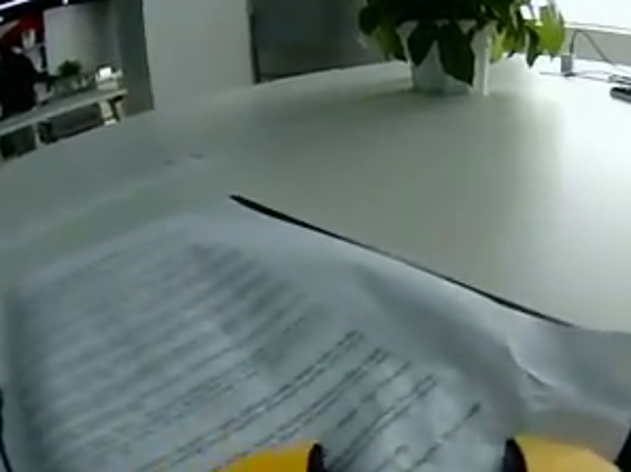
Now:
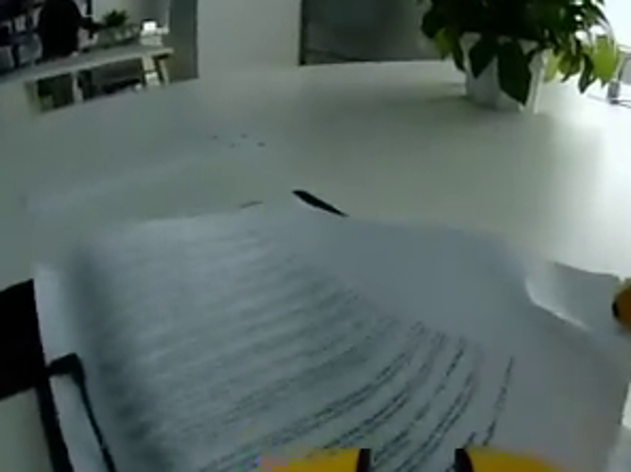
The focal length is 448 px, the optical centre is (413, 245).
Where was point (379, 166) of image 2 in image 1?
[320, 162]
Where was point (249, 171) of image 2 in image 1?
[187, 185]
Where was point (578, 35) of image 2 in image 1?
[519, 8]
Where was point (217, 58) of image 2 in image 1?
[172, 93]
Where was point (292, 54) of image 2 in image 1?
[246, 80]
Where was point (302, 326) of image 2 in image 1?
[222, 324]
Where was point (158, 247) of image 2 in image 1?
[87, 267]
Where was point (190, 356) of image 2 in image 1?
[105, 369]
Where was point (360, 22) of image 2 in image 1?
[309, 39]
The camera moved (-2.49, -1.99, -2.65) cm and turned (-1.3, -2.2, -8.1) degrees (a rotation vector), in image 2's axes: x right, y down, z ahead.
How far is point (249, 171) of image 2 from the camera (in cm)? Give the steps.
In image 1: (187, 185)
Lens distortion: too large to triangulate
Depth by eye ≈ 39.8 cm
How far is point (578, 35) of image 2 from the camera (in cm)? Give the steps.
In image 1: (519, 8)
Lens distortion: too large to triangulate
Depth by eye ≈ 66.6 cm
